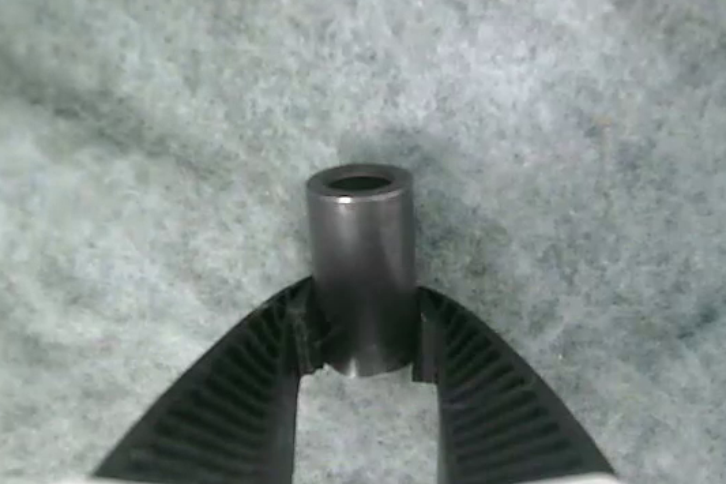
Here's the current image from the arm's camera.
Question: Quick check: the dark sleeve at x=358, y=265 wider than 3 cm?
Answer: no

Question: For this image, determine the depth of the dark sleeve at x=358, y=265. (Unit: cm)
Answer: 10.4

